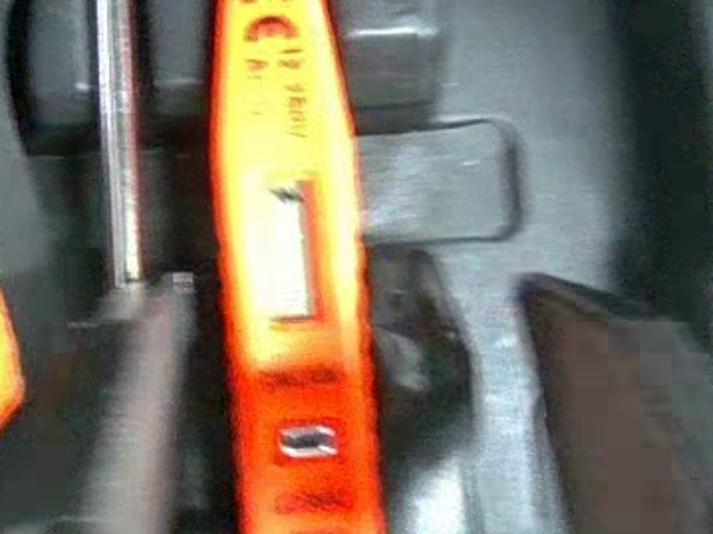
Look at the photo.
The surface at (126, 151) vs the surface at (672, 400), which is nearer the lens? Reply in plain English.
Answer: The surface at (672, 400).
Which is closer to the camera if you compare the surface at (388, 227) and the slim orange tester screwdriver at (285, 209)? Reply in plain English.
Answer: The slim orange tester screwdriver at (285, 209).
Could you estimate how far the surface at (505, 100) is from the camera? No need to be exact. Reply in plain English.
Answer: It's roughly 141 millimeters from the lens.
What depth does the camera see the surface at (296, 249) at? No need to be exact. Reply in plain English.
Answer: That's 108 millimeters.
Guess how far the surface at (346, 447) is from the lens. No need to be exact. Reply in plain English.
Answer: I'd say 110 millimeters.
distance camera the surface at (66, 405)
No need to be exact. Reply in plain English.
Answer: Around 72 millimeters.
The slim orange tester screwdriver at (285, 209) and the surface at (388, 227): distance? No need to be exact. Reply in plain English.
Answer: Close to 29 millimeters.
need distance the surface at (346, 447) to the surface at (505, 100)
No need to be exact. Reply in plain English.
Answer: approx 69 millimeters
